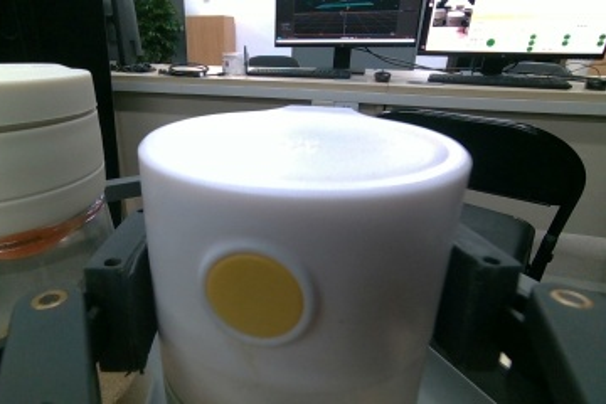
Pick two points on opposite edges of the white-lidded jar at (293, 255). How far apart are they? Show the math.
True size ≈ 5.8 cm
Edge pixels: (150, 255), (448, 255)
Apparent size = 448 − 150 = 298 px
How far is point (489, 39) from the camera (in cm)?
135.5
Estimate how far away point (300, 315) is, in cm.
6.2
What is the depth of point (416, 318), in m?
0.069
